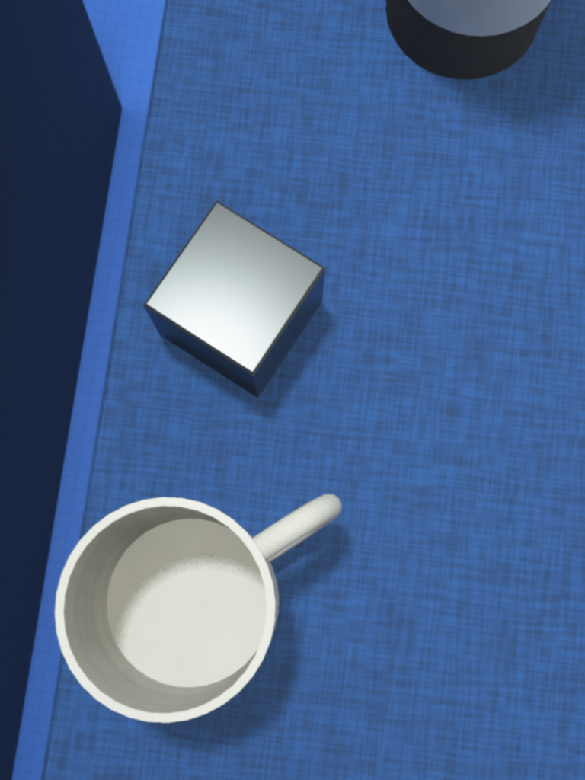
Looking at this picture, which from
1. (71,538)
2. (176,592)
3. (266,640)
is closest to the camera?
(266,640)

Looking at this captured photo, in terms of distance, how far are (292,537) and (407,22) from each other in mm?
248

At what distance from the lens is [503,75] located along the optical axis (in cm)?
48.4

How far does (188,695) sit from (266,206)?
222 mm

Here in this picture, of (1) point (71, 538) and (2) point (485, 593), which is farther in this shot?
(1) point (71, 538)

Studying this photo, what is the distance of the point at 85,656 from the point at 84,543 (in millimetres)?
44

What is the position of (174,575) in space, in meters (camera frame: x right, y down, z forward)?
(-0.052, 0.081, 0.437)

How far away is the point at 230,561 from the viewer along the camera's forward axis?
0.438m

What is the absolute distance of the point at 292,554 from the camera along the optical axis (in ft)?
1.451

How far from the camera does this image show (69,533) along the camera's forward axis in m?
1.379

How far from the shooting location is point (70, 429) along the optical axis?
140.5 centimetres

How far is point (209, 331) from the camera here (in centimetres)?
40.5

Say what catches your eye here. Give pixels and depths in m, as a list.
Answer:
- mug (174,604): 0.435 m

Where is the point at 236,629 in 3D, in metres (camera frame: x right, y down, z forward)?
(-0.024, 0.103, 0.433)

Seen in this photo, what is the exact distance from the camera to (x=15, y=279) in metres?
1.084

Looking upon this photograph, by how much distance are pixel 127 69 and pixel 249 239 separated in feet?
3.910

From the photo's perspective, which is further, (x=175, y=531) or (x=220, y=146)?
(x=220, y=146)

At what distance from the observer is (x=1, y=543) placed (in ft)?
3.762
